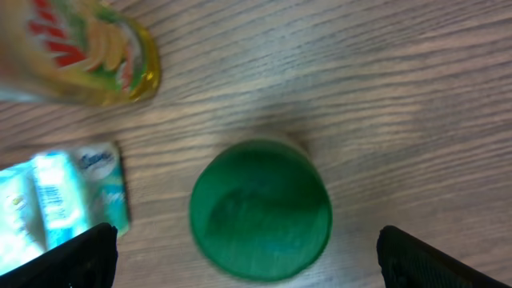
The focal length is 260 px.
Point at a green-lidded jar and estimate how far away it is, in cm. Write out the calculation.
Position in the image: (262, 211)
Edge pixels: (200, 248), (319, 177)
Size in the image = sqrt((319 - 200)^2 + (248 - 177)^2) = 139 px
Physical size ≈ 6.4 cm
Distance = focal length * physical size / size in the image = 260 * 6.4 / 139 = 12.0 cm
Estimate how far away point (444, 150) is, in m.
0.184
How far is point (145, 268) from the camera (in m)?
0.218
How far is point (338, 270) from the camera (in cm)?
20.2
